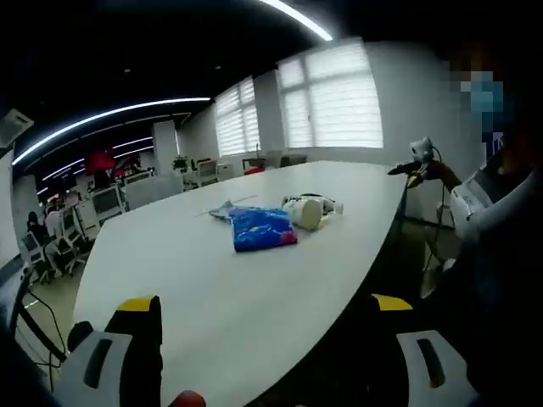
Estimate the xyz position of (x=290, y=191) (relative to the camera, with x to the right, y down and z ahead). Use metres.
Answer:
(0.100, -0.104, 0.797)

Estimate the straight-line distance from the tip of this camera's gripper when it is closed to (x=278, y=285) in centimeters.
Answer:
15.7

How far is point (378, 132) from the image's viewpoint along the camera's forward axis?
1.870 m

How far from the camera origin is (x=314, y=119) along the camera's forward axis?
2.526m

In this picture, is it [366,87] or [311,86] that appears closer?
[366,87]

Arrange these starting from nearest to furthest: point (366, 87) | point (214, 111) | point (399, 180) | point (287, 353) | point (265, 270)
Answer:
point (287, 353), point (265, 270), point (399, 180), point (366, 87), point (214, 111)

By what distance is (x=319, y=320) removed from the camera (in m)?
0.193

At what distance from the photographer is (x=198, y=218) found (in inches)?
23.67

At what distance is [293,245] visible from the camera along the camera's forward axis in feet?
1.234

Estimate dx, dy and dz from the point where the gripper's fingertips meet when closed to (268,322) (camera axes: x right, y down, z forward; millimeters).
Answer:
(3, 88, 78)

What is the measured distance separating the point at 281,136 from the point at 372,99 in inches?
70.44

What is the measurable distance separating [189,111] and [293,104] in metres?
4.164

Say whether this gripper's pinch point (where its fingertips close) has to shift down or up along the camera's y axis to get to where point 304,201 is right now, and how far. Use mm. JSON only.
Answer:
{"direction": "up", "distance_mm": 81}

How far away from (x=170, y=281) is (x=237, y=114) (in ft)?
14.411

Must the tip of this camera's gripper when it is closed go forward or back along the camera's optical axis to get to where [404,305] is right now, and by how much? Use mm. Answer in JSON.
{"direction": "back", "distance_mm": 53}

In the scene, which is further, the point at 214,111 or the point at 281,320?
the point at 214,111

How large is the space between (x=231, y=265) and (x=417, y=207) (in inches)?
104.69

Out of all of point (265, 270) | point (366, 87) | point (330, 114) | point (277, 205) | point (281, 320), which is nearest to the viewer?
point (281, 320)

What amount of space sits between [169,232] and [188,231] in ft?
0.256

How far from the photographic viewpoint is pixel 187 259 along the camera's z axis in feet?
1.175

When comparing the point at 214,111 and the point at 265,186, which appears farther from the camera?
the point at 214,111

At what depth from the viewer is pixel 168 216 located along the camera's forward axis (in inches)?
26.08

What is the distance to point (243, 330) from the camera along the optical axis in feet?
0.631

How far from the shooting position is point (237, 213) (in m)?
0.554

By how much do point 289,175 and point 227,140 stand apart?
152.39 inches

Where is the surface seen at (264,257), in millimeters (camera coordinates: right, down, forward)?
(-8, 84, 347)

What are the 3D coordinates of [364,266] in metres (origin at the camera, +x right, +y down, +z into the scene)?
(0.168, 0.091, 0.273)
